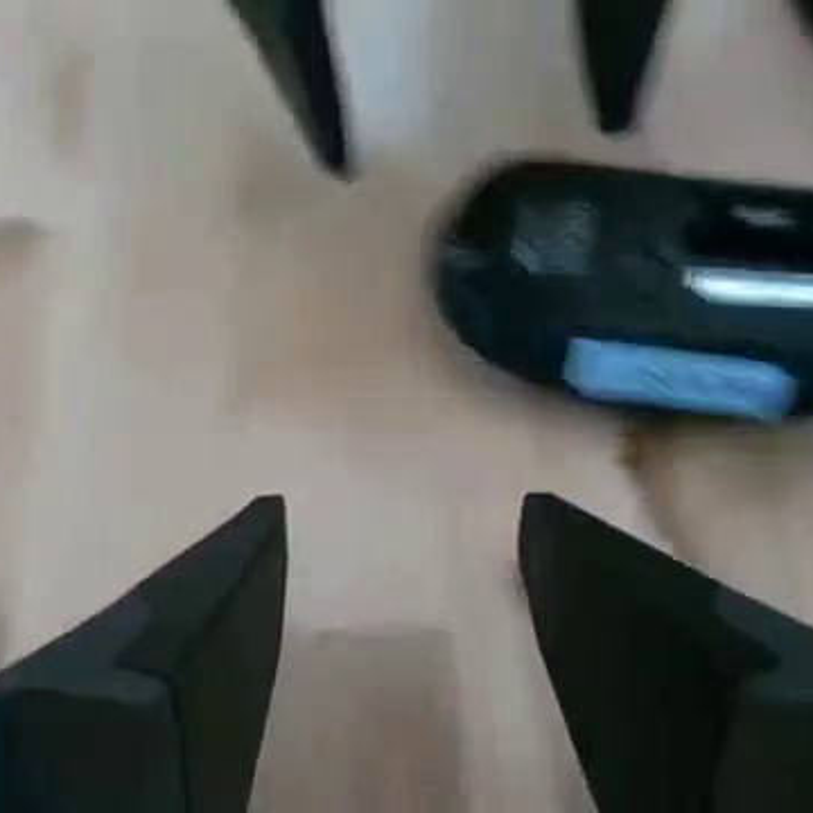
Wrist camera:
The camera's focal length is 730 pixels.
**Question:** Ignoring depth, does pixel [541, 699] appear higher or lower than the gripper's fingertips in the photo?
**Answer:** lower

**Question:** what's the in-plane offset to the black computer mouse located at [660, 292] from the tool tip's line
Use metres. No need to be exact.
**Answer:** right by 0.05 and up by 0.03

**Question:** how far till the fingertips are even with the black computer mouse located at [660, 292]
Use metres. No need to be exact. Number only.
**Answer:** 0.05

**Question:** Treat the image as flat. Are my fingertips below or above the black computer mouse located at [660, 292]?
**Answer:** below

